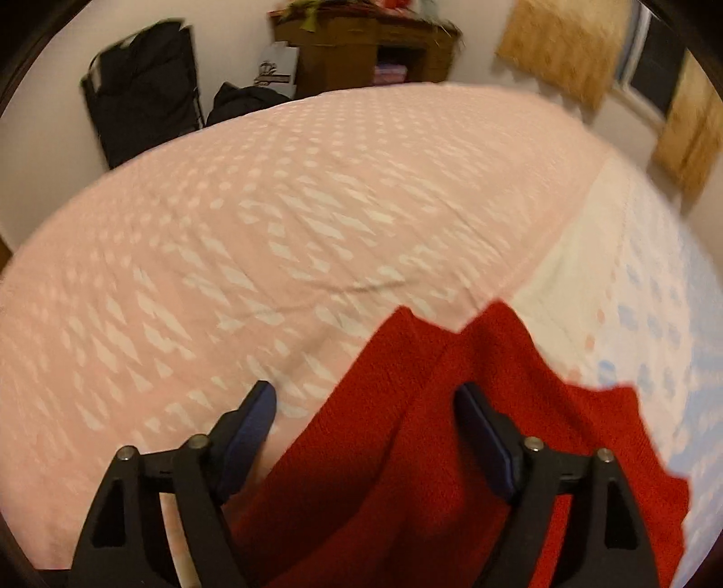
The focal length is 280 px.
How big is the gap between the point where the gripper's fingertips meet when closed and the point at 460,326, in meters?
0.054

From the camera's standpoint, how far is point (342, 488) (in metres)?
0.085

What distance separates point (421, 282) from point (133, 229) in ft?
0.624

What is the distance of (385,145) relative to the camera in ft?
0.668

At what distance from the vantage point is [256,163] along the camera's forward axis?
174 mm

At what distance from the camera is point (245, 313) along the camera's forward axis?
11.9cm

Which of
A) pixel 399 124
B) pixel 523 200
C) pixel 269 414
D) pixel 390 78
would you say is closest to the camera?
pixel 269 414

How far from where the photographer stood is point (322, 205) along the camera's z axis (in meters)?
0.156

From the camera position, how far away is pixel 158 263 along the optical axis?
0.124 m

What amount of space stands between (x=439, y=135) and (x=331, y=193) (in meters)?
0.158

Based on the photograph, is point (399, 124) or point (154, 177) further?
point (399, 124)

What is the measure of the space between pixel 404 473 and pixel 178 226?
177 mm

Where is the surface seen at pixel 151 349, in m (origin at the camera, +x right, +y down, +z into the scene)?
(-0.102, 0.018, 0.104)

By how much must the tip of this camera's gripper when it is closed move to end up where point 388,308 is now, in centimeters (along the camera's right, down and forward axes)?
(1.0, -3.9, 0.1)

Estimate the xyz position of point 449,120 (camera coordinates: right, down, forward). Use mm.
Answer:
(104, -232, 266)

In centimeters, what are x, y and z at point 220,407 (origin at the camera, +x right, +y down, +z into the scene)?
(-5.9, 3.9, 10.0)

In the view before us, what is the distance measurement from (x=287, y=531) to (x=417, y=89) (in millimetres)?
529

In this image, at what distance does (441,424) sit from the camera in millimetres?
98

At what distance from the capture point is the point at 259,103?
1040 mm

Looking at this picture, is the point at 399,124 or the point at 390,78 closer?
the point at 399,124

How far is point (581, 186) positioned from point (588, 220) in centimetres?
9.3

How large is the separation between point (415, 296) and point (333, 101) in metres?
0.283

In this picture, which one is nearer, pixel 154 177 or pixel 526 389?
pixel 526 389

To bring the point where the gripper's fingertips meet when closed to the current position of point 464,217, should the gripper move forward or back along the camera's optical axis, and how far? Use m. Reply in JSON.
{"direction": "forward", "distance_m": 0.039}

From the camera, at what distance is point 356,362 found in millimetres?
113

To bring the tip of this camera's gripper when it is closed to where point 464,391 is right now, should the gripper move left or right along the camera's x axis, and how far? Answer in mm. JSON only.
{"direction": "right", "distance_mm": 37}

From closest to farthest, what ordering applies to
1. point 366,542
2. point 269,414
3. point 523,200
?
1. point 366,542
2. point 269,414
3. point 523,200
